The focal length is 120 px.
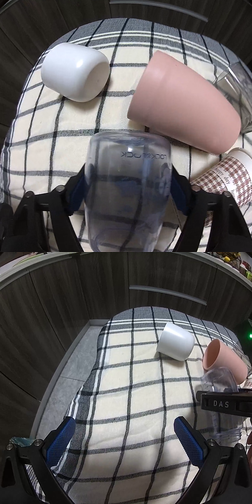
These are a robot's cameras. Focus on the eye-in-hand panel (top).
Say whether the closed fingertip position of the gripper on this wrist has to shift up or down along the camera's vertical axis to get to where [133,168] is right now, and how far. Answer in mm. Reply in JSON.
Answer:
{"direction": "up", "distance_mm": 17}

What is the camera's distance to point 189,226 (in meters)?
0.038

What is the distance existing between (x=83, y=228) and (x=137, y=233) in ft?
0.306

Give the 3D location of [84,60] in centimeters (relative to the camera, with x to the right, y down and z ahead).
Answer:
(-3.9, -6.3, 9.7)

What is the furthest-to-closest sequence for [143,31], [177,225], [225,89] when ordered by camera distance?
[143,31] → [225,89] → [177,225]

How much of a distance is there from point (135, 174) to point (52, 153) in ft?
0.395

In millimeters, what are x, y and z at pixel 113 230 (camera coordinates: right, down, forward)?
(-10, 76, 62)

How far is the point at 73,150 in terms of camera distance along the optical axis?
0.440ft

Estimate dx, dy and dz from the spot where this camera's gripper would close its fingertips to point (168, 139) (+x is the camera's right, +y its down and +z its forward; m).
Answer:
(0.047, -0.029, 0.006)

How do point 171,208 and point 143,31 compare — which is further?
point 143,31

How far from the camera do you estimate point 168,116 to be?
8.2cm

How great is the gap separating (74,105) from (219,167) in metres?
0.180

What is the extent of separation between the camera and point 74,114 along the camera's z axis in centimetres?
14.6

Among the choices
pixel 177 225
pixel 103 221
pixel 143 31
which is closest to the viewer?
pixel 103 221

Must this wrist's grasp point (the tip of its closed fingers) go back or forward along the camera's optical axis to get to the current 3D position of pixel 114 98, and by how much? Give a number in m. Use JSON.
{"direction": "forward", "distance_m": 0.023}

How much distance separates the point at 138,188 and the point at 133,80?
134 millimetres

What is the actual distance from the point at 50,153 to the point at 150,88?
0.145 metres

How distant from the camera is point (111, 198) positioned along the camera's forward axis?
0.224 ft

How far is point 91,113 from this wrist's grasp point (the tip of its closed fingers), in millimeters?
78

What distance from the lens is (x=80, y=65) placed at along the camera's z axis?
0.097 meters

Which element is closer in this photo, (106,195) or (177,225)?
(106,195)

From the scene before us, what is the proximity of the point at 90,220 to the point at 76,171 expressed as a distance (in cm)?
6.9

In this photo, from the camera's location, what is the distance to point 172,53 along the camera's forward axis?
16.8 cm

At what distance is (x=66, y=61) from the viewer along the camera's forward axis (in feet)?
0.314

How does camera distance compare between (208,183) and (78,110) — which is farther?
(78,110)

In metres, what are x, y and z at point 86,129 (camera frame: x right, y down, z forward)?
(-0.049, 0.004, 0.140)

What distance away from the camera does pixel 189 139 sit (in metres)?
0.092
